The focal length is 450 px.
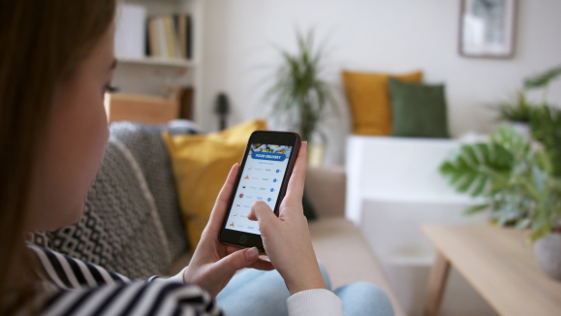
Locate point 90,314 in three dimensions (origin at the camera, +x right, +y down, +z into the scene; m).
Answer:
(-0.13, 0.11, 0.30)

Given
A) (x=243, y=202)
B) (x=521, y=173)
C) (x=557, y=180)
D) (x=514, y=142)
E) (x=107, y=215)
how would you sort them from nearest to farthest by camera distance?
1. (x=243, y=202)
2. (x=107, y=215)
3. (x=557, y=180)
4. (x=521, y=173)
5. (x=514, y=142)

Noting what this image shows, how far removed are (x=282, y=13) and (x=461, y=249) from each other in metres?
2.18

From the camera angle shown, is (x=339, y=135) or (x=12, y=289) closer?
(x=12, y=289)

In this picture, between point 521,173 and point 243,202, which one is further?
point 521,173

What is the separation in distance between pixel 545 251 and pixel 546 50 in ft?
8.58

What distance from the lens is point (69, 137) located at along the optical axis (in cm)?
37

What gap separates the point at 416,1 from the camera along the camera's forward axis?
10.2ft

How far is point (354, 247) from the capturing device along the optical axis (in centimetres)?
146

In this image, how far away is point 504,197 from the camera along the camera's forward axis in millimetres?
1849

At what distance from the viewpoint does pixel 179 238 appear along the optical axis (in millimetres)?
1323

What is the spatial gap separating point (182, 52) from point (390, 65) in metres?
1.45

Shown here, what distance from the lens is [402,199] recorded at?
241 centimetres

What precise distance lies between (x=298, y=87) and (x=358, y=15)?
75 centimetres

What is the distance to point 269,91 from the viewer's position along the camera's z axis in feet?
9.61

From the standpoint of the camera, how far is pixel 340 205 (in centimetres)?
189

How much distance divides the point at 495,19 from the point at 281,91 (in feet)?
5.28

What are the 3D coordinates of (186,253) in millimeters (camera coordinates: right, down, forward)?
(-274, 278, 1304)

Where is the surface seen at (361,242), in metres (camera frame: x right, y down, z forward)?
(0.28, 0.29, 1.55)

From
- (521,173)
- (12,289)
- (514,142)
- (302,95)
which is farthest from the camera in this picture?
(302,95)

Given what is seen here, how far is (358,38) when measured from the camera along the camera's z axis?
3.14m

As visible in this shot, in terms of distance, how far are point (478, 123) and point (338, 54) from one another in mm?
1141

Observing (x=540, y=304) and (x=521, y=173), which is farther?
(x=521, y=173)
